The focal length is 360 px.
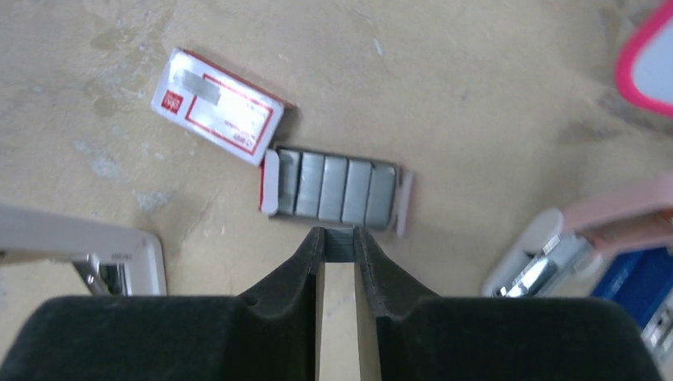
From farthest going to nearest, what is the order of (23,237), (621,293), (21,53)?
1. (21,53)
2. (621,293)
3. (23,237)

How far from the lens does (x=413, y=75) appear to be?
19.2cm

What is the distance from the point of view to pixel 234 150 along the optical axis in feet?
0.63

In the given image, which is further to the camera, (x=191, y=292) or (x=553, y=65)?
(x=191, y=292)

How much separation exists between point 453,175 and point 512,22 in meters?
0.08

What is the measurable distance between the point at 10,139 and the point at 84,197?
5.8 cm

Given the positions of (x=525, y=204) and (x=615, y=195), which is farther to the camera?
(x=525, y=204)

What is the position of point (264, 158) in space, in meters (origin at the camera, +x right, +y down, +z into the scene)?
(-0.038, -0.017, 0.191)

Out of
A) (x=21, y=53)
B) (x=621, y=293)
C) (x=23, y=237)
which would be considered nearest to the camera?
(x=23, y=237)

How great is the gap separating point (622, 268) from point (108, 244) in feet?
0.88

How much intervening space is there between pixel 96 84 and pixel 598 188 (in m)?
0.29

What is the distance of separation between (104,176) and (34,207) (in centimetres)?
5.4

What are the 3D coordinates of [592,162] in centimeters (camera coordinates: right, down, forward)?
(13.7, -1.5, 18.6)

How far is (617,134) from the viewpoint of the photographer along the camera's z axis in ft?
0.60

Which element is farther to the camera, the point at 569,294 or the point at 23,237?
the point at 569,294

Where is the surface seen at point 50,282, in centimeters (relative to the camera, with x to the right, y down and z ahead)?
(-18.8, 6.0, 23.4)

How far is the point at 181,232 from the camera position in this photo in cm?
21.9

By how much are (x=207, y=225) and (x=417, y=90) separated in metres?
0.14

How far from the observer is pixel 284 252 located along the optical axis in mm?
213

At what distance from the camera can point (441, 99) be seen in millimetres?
192

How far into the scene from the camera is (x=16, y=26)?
21.5 cm

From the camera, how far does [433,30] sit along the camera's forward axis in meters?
0.19

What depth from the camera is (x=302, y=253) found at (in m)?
0.11
